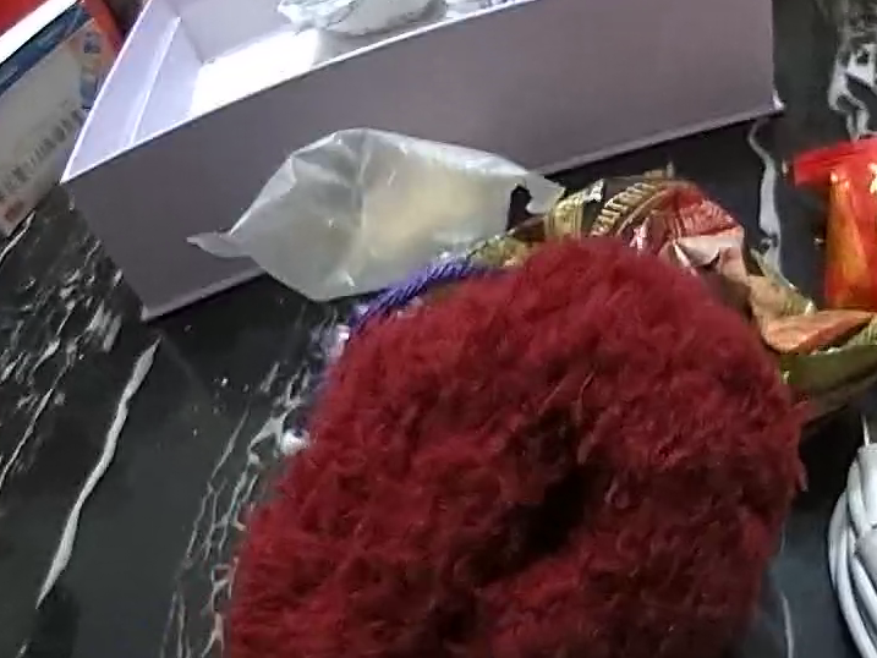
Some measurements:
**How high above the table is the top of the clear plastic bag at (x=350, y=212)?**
approximately 59 mm

